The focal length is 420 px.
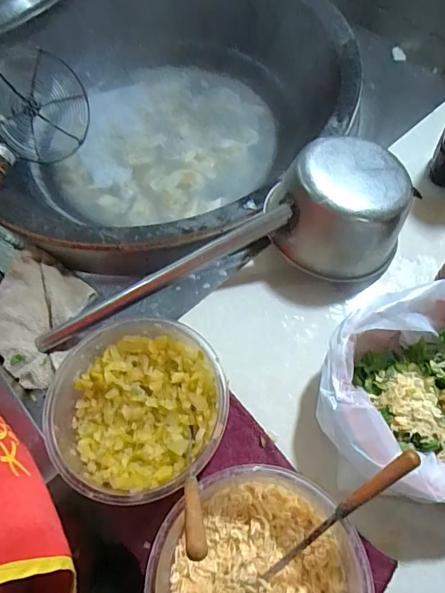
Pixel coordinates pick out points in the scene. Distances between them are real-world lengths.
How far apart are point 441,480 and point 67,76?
679 mm

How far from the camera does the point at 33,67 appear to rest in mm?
592

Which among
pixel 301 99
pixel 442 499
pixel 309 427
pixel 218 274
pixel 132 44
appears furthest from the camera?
pixel 132 44

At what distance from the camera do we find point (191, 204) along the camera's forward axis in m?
0.730

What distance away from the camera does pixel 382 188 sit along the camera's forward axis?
16.51 inches

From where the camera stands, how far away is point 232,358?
464mm

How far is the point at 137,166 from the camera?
30.14 inches

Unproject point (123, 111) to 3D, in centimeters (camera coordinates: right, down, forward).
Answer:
(-18.7, -34.9, 80.9)

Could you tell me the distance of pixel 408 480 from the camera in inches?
13.26

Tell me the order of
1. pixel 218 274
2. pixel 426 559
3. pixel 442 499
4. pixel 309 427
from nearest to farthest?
pixel 442 499, pixel 426 559, pixel 309 427, pixel 218 274

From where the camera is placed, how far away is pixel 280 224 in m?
0.450

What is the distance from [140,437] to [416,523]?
268 millimetres

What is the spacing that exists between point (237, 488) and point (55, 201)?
586mm

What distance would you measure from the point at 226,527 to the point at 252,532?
0.076ft

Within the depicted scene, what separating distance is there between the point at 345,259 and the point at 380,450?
0.661ft

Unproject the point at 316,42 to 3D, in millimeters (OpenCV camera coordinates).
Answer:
(151, -409, 681)

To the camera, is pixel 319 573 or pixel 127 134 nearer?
pixel 319 573

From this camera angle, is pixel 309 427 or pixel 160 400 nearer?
pixel 160 400

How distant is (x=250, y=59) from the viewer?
772 millimetres

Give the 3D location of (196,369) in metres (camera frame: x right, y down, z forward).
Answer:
(-0.024, 0.068, 0.386)

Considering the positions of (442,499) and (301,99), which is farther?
(301,99)

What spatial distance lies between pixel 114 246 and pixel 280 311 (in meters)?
0.227

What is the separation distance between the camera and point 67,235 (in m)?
0.549
